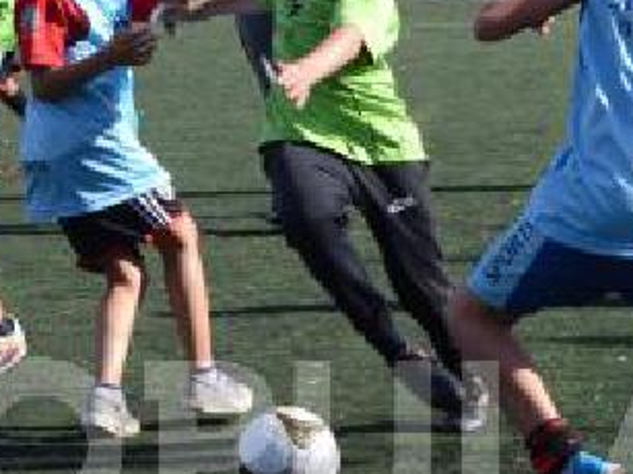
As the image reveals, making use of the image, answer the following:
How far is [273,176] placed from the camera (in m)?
8.02

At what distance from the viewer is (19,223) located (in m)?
12.6

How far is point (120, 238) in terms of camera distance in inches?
331

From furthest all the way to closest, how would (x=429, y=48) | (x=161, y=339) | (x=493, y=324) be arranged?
(x=429, y=48) → (x=161, y=339) → (x=493, y=324)

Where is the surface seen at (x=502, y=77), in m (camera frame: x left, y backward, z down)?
(-1.18, -19.36, -1.01)

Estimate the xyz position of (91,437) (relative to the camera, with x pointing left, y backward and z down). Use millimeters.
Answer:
(606, -8221, 542)

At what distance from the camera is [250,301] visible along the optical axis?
10387 millimetres

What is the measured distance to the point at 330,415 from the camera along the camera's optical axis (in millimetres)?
8435

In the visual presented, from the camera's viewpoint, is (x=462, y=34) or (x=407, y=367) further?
(x=462, y=34)

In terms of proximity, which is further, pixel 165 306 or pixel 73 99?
pixel 165 306

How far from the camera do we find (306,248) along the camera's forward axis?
7976mm

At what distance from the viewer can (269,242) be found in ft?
38.8

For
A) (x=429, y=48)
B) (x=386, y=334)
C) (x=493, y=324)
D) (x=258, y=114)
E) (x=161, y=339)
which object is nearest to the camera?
(x=493, y=324)

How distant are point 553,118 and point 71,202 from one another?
27.8 feet

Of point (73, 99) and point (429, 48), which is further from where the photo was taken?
point (429, 48)

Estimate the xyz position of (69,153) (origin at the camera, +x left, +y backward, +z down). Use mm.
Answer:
(681, -8374, -230)

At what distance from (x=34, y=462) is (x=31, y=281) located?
3038mm

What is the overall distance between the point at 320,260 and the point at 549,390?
100 centimetres

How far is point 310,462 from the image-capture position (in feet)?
24.0

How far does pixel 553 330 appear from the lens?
9648mm

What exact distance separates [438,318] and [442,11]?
17671 millimetres

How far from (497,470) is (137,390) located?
154 cm

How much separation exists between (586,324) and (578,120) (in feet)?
10.1
